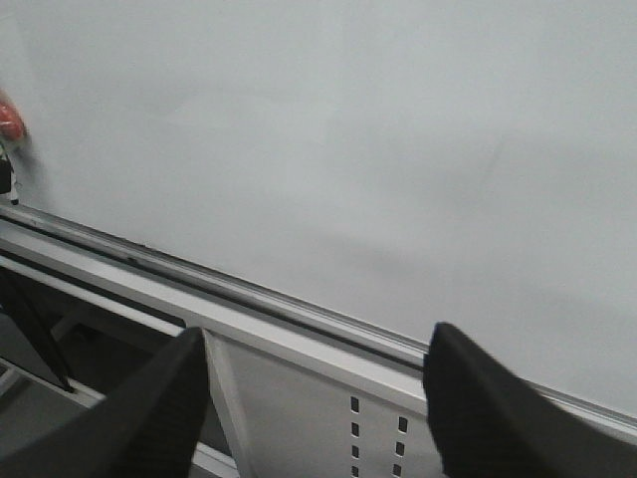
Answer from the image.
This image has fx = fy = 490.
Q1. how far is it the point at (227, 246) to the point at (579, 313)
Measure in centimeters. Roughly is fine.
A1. 20 centimeters

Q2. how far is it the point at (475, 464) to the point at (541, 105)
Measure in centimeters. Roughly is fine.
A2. 13 centimeters

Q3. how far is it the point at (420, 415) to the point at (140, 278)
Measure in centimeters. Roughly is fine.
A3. 25 centimeters

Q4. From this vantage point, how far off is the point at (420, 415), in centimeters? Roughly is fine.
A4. 36 centimeters

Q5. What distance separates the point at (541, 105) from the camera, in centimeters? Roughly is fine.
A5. 18 centimeters

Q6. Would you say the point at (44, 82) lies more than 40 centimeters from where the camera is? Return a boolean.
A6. false

